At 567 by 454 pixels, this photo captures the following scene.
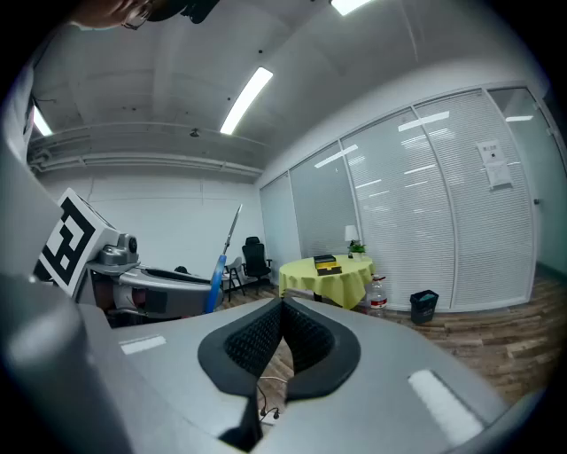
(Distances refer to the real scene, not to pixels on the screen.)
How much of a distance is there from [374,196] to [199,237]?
305.6 cm

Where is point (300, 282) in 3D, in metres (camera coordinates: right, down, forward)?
(0.132, 0.434, 1.024)

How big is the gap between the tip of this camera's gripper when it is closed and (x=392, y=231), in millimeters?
1727

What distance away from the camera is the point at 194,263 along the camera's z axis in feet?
7.62

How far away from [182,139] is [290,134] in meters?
2.26

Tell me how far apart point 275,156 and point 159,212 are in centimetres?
265.7

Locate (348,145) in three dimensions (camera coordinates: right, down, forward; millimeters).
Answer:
(900, -1153, 1597)

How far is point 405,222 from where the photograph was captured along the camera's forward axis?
1185 mm

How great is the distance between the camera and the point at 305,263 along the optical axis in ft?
5.02

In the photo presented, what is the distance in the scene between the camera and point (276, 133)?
2.63 meters

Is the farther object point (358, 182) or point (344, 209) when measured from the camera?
point (344, 209)

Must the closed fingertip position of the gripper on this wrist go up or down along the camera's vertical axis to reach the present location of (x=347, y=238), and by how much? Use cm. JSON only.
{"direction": "down", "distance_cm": 6.1}

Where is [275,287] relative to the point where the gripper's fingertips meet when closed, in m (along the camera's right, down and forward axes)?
(-0.171, 1.218, 2.608)

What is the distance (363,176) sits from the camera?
4.934ft

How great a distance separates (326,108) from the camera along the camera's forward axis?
1.73 metres

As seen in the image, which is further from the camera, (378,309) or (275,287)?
(275,287)

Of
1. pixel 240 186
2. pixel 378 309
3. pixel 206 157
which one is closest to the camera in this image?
pixel 378 309

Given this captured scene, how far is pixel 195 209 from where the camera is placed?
2480 mm

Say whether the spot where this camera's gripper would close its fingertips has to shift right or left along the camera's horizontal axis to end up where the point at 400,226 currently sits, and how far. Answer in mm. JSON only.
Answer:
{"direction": "right", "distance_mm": 1316}

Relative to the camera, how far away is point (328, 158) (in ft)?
6.10

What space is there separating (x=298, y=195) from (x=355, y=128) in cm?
139.8

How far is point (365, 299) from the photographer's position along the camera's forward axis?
1.36 metres

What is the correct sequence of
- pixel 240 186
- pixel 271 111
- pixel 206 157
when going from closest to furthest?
1. pixel 271 111
2. pixel 206 157
3. pixel 240 186

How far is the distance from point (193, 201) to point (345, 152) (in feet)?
9.65

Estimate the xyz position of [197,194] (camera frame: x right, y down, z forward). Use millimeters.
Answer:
(-1870, -721, 2534)

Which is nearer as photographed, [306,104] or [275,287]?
[306,104]

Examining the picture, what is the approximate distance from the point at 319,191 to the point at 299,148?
0.93 meters
